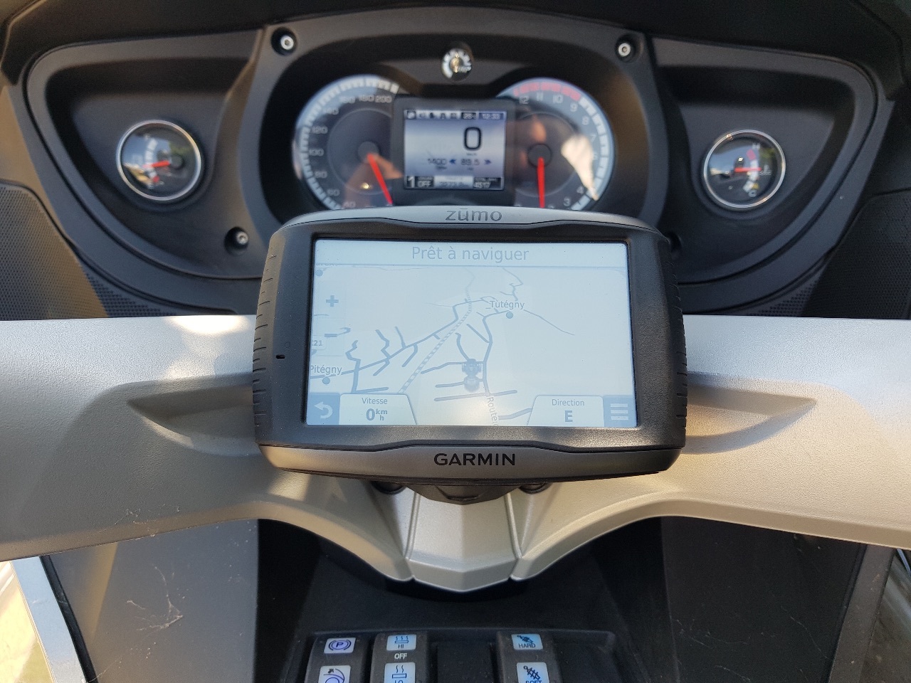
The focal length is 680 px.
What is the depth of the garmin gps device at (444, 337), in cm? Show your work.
Edge pixels: (252, 353), (684, 353)
True size ≈ 15.5 cm
Size in the image = 684 - 252 = 432 px
Depth = focal length × true size / size in the image = 680 × 15.5 / 432 = 24.4 cm
